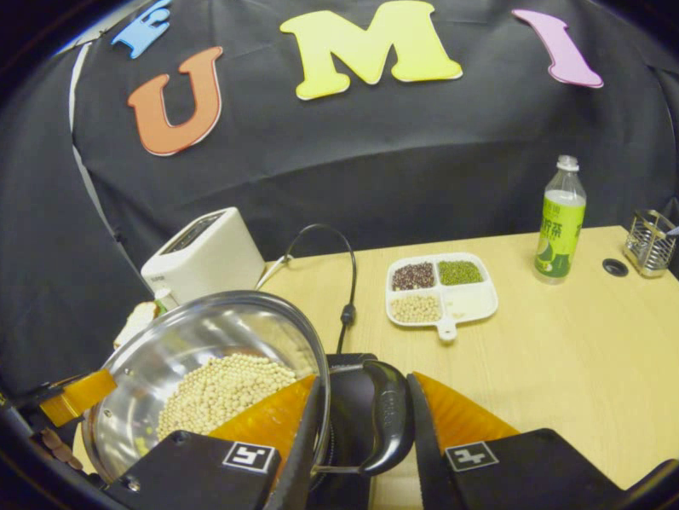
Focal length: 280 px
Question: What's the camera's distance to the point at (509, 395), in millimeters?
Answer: ~214 millimeters

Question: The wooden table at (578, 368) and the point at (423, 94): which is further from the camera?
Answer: the point at (423, 94)

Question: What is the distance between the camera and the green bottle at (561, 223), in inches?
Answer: ~10.9 inches

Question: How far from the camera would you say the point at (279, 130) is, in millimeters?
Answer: ~541 millimeters

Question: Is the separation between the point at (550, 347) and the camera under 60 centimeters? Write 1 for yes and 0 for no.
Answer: 1

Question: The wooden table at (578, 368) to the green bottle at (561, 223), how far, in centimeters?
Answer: ~21.6 centimeters

